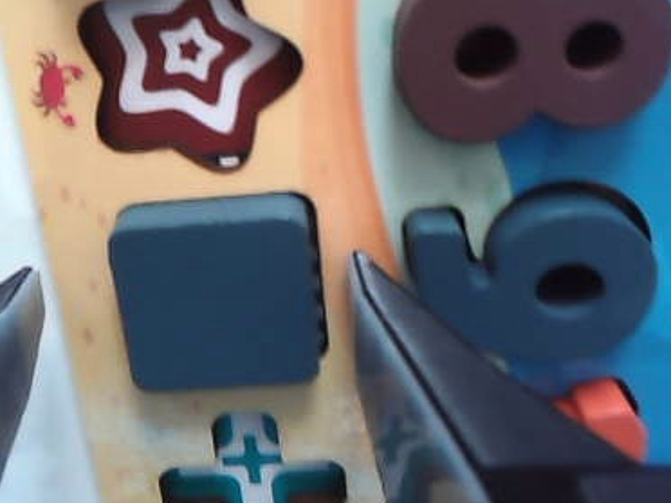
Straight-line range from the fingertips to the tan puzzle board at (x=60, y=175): 28 mm.
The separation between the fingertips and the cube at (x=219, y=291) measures 5 mm.
